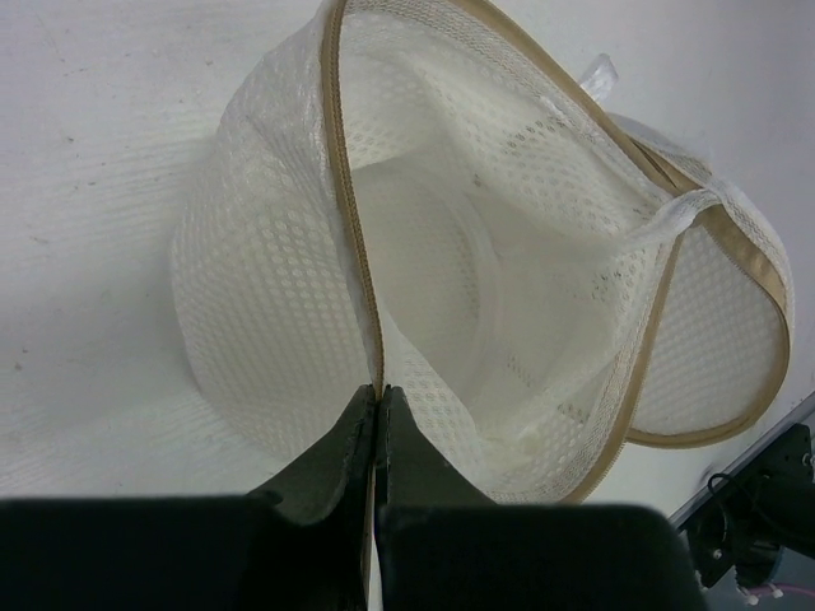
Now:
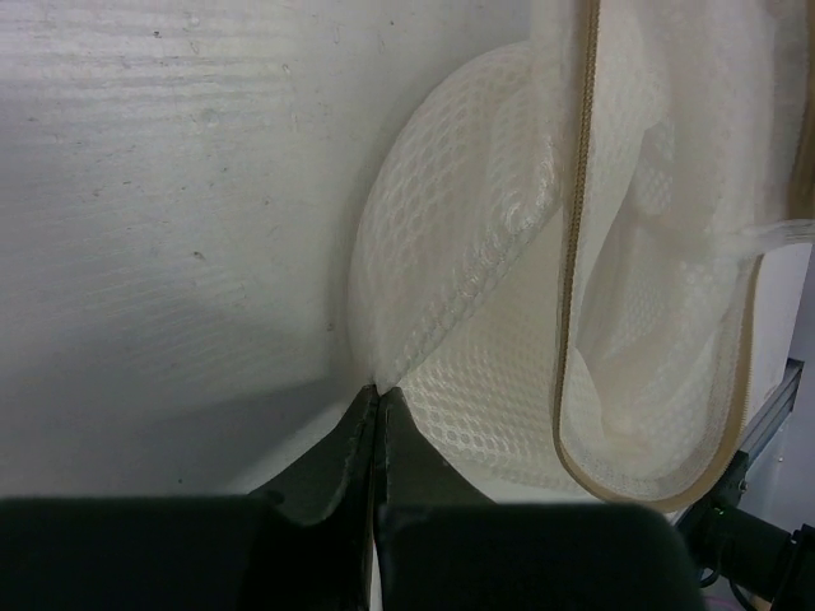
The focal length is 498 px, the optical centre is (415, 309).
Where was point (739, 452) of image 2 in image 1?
[797, 429]
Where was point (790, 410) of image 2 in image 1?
out of view
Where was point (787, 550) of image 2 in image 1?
out of view
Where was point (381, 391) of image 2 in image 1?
on the gripper
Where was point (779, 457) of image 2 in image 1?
out of view
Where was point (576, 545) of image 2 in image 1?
on the gripper
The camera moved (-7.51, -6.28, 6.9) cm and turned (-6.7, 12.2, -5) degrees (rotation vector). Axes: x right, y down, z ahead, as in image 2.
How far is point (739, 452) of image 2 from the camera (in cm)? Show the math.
In image 1: (797, 429)
Lens distortion: small
Without the rotation = (797, 429) rotated by (6.7, -12.2, 5) degrees = (637, 382)
Shift in x = 637 - 739 = -102 px
Pixels from centre = 637 - 415 = 222 px
Depth = (focal length * move right - pixels from centre * move ahead) / shift = (498 * (-7.51) - 222 * 6.9) / (-102) = (-3739.98 - 1531.8) / (-102) = -5271.78 / (-102) = 51.7 cm
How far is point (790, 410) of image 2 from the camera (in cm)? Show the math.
In image 1: out of view, so can't triangulate
Depth: about 65.7 cm
